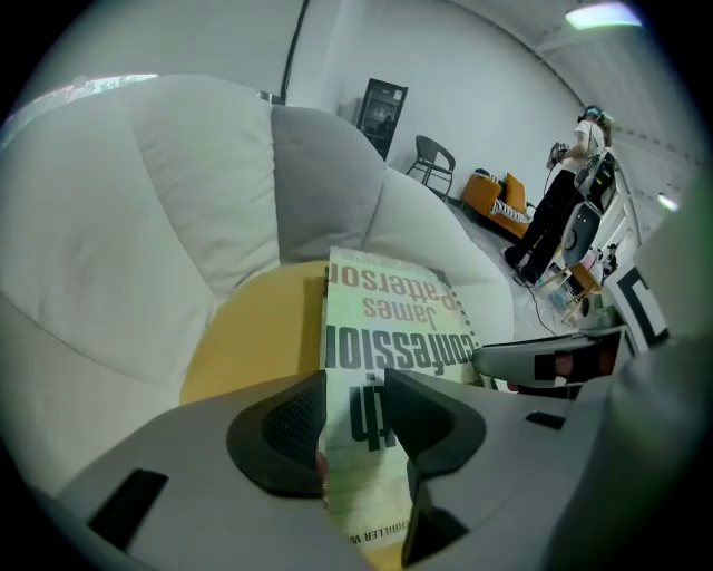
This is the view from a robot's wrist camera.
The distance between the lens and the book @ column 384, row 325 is 12.2 centimeters.
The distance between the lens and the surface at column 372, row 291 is 13.2 centimeters.
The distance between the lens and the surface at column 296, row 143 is 21.6 centimeters.
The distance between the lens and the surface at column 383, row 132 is 134.1 centimeters.
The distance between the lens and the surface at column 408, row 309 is 13.3 centimeters.
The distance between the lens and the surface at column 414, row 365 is 11.3 centimeters.
